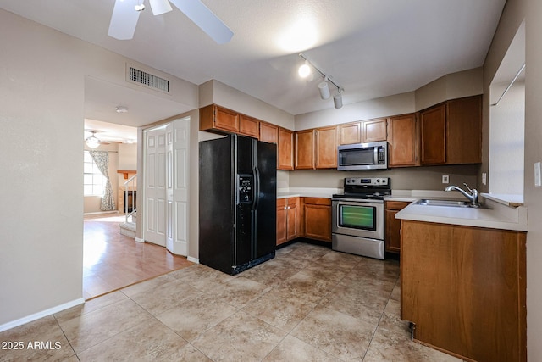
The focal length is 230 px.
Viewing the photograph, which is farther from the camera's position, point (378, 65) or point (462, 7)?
point (378, 65)

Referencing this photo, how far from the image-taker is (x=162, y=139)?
12.9ft

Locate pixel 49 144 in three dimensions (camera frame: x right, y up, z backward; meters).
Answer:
(-1.96, 0.32, -2.02)

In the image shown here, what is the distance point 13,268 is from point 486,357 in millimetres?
3485

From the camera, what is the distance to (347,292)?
7.86ft

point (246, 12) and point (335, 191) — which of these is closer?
point (246, 12)

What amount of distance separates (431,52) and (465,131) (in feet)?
3.63

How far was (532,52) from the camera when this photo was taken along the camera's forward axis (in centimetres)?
127

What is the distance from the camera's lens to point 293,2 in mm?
1740

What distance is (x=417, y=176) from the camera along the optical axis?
360 centimetres

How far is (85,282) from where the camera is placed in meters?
2.59

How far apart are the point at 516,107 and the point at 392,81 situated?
1388mm

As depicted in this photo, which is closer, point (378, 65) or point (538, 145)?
point (538, 145)

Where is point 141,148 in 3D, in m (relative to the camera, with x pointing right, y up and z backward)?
(-2.42, 0.60, -4.28)

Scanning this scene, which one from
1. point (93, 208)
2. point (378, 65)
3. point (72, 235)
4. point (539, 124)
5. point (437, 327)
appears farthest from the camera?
point (93, 208)

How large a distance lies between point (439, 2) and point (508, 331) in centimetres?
228

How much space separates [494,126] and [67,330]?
13.9 ft

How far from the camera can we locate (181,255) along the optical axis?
3.51 meters

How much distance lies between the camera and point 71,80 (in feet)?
6.98

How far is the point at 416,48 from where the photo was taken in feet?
7.69

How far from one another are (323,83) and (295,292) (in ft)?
7.76

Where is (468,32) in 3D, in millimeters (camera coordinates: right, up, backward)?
(1801, 1350, -2080)

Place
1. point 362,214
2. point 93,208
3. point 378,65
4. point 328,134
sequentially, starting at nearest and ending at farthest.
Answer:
1. point 378,65
2. point 362,214
3. point 328,134
4. point 93,208
